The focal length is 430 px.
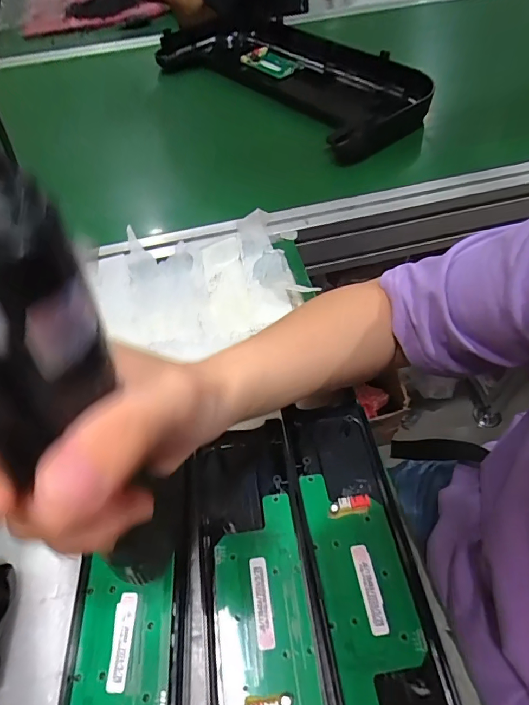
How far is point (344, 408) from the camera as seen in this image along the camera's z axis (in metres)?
0.343

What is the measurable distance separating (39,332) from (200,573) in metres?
0.237

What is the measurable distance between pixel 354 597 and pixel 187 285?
319 mm

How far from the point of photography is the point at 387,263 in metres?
0.562

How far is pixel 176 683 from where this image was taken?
0.814 feet

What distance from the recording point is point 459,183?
51.1 centimetres

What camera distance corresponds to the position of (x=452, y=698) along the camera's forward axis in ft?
0.775

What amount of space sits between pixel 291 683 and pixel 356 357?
0.202m

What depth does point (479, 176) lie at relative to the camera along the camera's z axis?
516 mm

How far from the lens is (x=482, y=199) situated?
0.514 metres

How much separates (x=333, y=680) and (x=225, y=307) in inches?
11.80

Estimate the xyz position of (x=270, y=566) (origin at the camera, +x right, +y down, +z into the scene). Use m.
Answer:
(0.004, 0.138, 0.275)

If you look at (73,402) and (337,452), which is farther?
(337,452)

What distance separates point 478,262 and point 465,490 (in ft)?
0.773

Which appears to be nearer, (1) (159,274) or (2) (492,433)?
(1) (159,274)

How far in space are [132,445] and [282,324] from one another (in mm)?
189

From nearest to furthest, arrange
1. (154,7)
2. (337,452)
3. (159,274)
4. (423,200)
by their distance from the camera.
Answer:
(337,452) → (159,274) → (423,200) → (154,7)

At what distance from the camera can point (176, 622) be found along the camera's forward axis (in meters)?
0.266

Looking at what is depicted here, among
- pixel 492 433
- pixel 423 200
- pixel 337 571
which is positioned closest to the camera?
pixel 337 571

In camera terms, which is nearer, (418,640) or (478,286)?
(418,640)

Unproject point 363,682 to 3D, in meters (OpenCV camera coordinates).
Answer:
(0.055, 0.182, 0.235)

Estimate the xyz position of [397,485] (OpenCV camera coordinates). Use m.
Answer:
(0.160, 0.160, 0.511)

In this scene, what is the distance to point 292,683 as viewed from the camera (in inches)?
9.39
